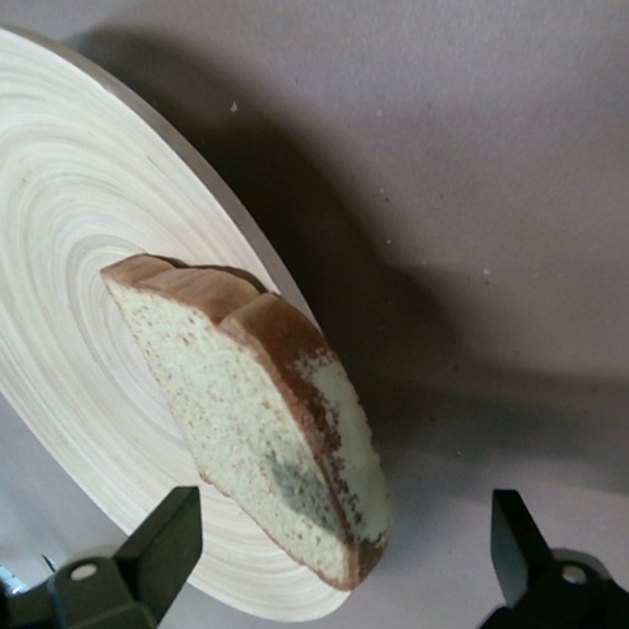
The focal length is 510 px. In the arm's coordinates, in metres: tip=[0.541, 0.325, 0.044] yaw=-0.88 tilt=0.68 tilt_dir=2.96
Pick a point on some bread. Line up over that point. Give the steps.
Bread: at (257, 389)
Where the gripper would land: (351, 501)
Error right in the image ~ -0.019 m
Error up in the image ~ 0.048 m
Image right, in the arm's axes = (cos(yaw), sin(yaw)) = (cos(-0.88), sin(-0.88)) = (0.637, -0.771)
Image up, in the arm's axes = (-sin(yaw), cos(yaw)) = (0.771, 0.637)
Move = error right * image right + error up * image up = -0.019 * (0.637, -0.771) + 0.048 * (0.771, 0.637) = (0.025, 0.045) m
New position = tip + move = (0.541, 0.325) + (0.025, 0.045) = (0.566, 0.370) m
Length of the move = sqrt(0.025**2 + 0.045**2) = 0.051 m
Lined up before moving (within 0.02 m)? 0.051 >= 0.02, so no
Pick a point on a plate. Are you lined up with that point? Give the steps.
Plate: at (80, 180)
Where the gripper would land: (351, 501)
Error right in the image ~ -0.145 m
Error up in the image ~ 0.079 m
Image right, in the arm's axes = (cos(yaw), sin(yaw)) = (cos(-0.88), sin(-0.88)) = (0.637, -0.771)
Image up, in the arm's axes = (-sin(yaw), cos(yaw)) = (0.771, 0.637)
Move = error right * image right + error up * image up = -0.145 * (0.637, -0.771) + 0.079 * (0.771, 0.637) = (-0.031, 0.162) m
New position = tip + move = (0.541, 0.325) + (-0.031, 0.162) = (0.510, 0.487) m
Length of the move = sqrt((-0.031)**2 + 0.162**2) = 0.165 m
Lined up (within 0.02 m)? 0.165 >= 0.02, so no
